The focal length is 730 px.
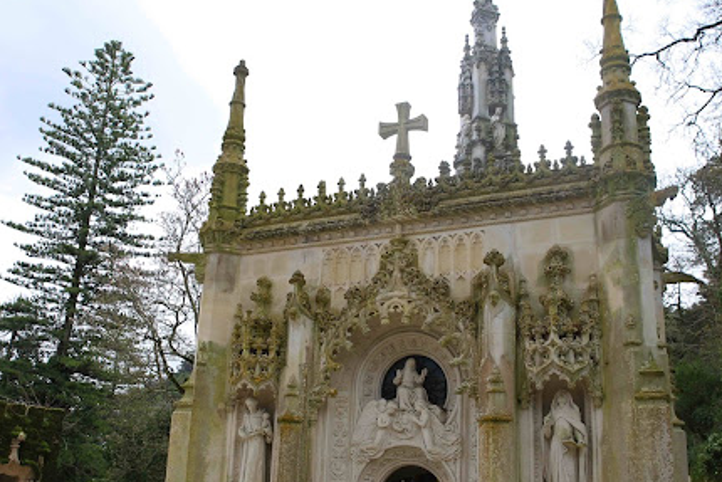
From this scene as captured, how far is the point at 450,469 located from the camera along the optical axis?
32.5ft

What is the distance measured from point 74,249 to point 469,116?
23762mm

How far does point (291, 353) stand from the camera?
1091 centimetres

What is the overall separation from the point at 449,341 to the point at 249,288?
3749 millimetres

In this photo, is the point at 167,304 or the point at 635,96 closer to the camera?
the point at 635,96

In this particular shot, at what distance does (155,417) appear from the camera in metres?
21.7

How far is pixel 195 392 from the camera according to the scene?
11.5m

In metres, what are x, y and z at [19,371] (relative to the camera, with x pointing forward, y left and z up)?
(27.26, 12.86, -4.94)

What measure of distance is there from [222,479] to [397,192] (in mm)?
5202

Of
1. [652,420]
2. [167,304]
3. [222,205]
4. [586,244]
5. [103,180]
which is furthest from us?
[103,180]

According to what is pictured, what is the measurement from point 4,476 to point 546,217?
59.6 ft

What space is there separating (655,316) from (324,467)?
5.04 meters

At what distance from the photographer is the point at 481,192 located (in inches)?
427

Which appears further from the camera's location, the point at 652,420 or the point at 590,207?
the point at 590,207

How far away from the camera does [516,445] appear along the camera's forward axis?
9.34 meters

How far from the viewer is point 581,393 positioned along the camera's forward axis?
372 inches

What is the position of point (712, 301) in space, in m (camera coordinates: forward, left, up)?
(26.71, -12.91, -2.23)

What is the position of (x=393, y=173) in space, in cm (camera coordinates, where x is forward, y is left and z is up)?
(1167, -52, 106)

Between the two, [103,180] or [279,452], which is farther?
[103,180]

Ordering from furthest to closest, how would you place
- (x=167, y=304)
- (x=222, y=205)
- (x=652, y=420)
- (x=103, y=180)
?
(x=103, y=180)
(x=167, y=304)
(x=222, y=205)
(x=652, y=420)

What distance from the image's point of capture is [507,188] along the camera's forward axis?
10663 millimetres

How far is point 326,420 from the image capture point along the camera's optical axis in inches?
423

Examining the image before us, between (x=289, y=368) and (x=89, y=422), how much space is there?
2032 centimetres
